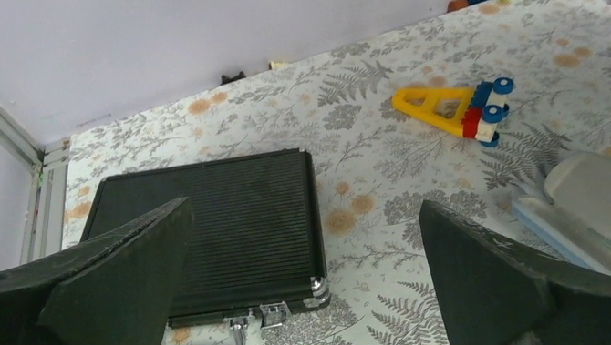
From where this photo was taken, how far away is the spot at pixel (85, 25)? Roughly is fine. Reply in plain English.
From the lens, the spot at pixel (85, 25) is about 60 cm away.
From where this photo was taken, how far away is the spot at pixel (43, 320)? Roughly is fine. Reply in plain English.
From the lens, the spot at pixel (43, 320) is about 7 cm away.
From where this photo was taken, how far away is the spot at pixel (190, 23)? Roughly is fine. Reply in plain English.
From the lens, the spot at pixel (190, 23) is about 65 cm away.
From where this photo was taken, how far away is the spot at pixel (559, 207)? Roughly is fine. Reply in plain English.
From the lens, the spot at pixel (559, 207) is about 49 cm away.
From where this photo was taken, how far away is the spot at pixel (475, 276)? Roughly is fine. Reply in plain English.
From the lens, the spot at pixel (475, 276) is about 10 cm away.
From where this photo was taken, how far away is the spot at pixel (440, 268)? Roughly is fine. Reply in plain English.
From the lens, the spot at pixel (440, 268) is about 13 cm away.
